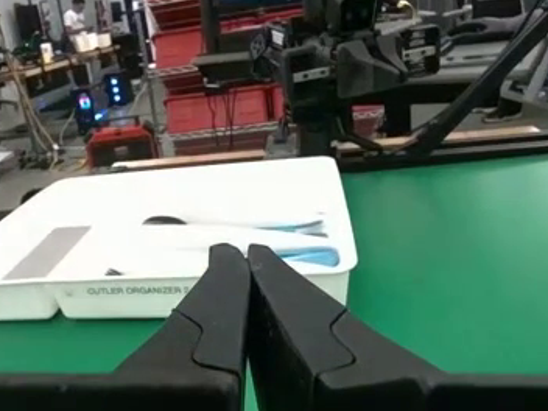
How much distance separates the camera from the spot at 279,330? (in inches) Around 3.1 in.
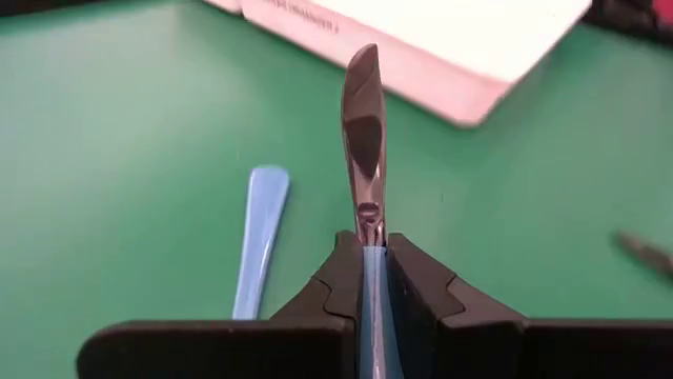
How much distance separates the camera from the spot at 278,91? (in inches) Around 10.2 in.
